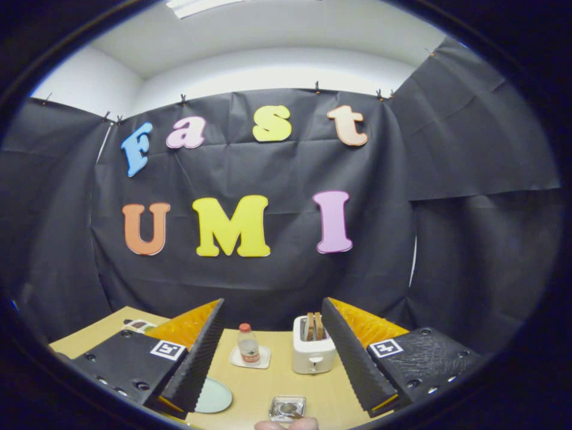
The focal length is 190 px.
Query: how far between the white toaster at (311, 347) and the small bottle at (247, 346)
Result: 172 mm.
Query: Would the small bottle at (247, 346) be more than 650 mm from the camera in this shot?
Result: No.
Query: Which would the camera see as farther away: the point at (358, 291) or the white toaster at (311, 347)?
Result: The point at (358, 291).
